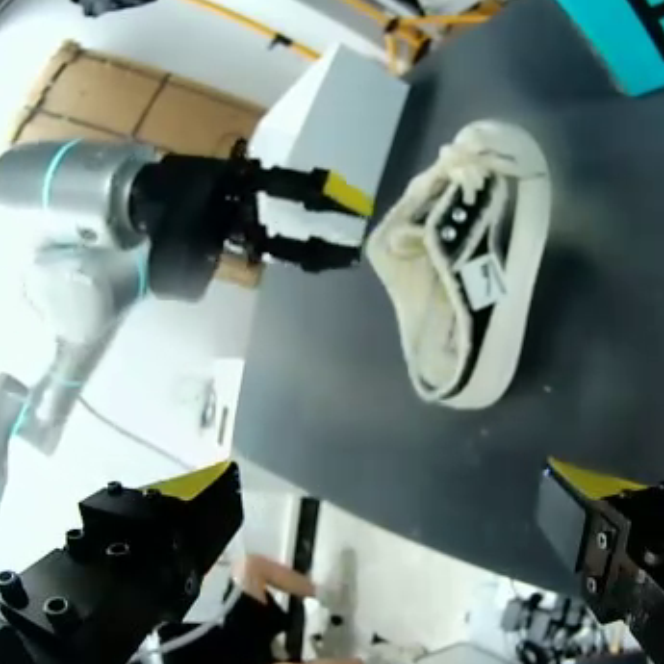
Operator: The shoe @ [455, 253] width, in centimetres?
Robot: 13.9 centimetres.
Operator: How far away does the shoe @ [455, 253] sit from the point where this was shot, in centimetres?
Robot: 27.9 centimetres.
